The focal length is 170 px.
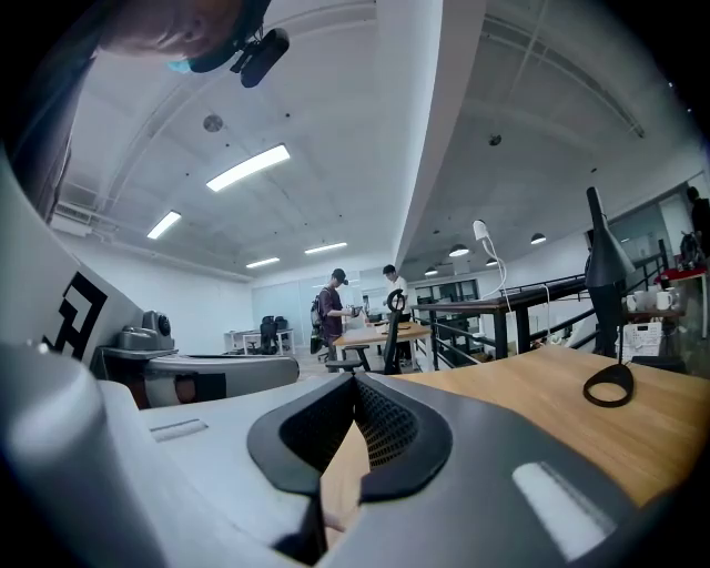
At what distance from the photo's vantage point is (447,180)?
103.39 inches

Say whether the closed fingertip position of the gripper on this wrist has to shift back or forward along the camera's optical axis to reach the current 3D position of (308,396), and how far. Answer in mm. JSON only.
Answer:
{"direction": "back", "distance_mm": 36}

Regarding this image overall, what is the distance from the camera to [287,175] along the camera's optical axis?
2.527m

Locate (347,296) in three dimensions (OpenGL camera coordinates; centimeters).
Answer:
(-20.7, -31.2, -509.4)

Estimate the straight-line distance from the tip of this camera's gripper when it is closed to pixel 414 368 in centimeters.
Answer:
267.7

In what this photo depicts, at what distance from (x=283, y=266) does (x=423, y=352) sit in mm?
4959

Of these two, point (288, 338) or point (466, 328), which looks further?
point (466, 328)

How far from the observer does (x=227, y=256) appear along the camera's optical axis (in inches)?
183.55

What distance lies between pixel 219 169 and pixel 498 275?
307.18 inches

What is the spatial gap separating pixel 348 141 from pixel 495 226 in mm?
4871

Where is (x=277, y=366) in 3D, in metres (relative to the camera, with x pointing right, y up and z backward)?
(-0.057, -0.060, -0.111)

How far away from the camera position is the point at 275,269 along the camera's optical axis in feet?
18.057

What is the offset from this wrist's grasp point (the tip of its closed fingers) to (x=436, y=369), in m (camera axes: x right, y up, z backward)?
(0.907, -0.864, -1.514)

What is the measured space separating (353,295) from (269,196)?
3.446 m

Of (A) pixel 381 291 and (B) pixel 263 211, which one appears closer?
(B) pixel 263 211

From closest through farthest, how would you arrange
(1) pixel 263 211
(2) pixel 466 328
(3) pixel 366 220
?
(1) pixel 263 211 → (3) pixel 366 220 → (2) pixel 466 328

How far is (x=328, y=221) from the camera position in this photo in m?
4.102

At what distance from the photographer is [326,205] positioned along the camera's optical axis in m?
3.518

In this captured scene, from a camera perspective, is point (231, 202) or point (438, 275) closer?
point (231, 202)

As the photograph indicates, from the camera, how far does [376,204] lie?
359.7 centimetres

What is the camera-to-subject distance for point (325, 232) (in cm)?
459.1

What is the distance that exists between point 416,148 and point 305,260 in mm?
4797

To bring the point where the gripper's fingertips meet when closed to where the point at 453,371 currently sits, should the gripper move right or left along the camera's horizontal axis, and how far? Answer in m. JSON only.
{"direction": "right", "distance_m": 0.399}

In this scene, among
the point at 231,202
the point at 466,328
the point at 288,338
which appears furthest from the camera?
the point at 466,328

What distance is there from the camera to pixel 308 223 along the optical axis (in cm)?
410.7

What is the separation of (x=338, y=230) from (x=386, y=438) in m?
4.805

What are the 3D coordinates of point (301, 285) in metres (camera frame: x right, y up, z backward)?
(-1.734, 0.031, -5.287)
